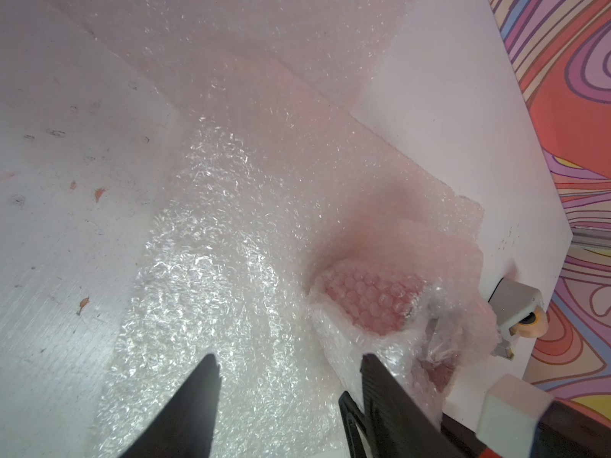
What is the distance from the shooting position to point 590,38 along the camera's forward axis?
0.353m

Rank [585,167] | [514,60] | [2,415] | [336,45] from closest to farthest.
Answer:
[2,415]
[336,45]
[514,60]
[585,167]

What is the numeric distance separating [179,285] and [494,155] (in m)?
0.436

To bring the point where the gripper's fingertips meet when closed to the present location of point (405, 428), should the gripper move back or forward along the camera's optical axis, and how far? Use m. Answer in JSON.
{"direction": "back", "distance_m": 0.030}

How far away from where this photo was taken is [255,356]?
21.3 cm

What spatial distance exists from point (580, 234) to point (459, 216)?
21.94 inches

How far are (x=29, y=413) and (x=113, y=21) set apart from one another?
0.699 ft

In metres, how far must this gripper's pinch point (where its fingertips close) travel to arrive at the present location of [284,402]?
0.174

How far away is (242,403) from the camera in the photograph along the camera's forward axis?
8.39 inches

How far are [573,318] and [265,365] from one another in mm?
750

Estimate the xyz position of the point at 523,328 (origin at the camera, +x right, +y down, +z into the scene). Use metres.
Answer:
(0.324, 0.138, 0.411)

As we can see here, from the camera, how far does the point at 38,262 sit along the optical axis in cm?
12.9

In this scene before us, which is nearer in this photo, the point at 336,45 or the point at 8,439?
the point at 8,439

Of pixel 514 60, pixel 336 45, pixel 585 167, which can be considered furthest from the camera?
pixel 585 167

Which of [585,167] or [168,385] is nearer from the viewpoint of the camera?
[168,385]

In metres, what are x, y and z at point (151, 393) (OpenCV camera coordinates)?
(-0.108, 0.107, 0.172)

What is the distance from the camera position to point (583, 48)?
0.364 meters

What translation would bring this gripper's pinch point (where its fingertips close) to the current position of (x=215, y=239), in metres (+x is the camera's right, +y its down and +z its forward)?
(-0.058, -0.042, 0.085)

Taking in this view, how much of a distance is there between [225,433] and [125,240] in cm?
16.8

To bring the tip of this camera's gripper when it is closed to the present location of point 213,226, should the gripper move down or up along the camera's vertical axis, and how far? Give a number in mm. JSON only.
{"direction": "up", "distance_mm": 51}

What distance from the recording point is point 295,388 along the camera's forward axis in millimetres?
243

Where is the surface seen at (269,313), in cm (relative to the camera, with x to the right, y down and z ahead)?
(-3.1, 6.6, 21.5)

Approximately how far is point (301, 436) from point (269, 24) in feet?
1.109

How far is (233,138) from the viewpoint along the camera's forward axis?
17.6 centimetres

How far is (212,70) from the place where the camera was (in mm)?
163

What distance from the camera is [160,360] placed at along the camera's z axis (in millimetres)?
172

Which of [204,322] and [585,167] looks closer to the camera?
[204,322]
